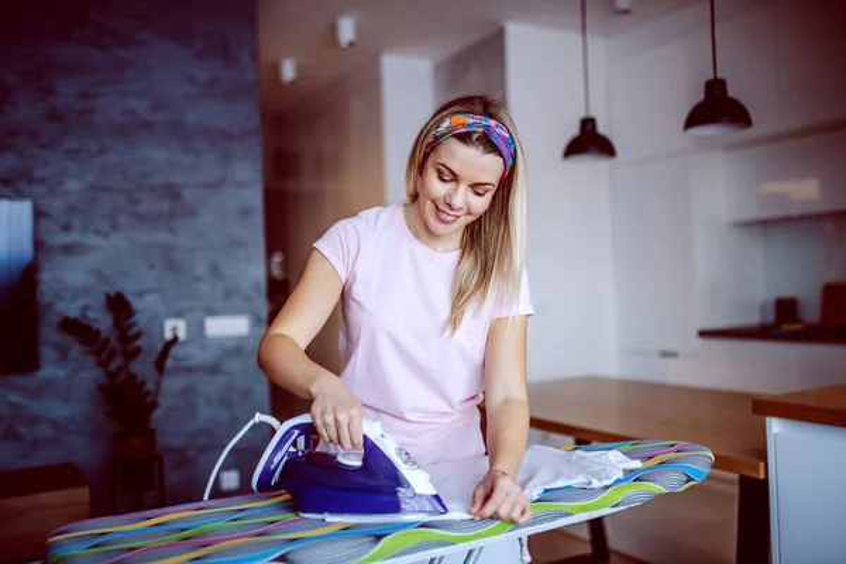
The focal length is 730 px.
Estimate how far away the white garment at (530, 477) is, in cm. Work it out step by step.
Opposite edges: (441, 498), (639, 460)
True span ≈ 33.7 cm
Span in pixels = sqrt((639 - 441)^2 + (498 - 460)^2) = 202 px
Depth = focal length * true span / span in pixels = 730 * 33.7 / 202 = 121.8 cm
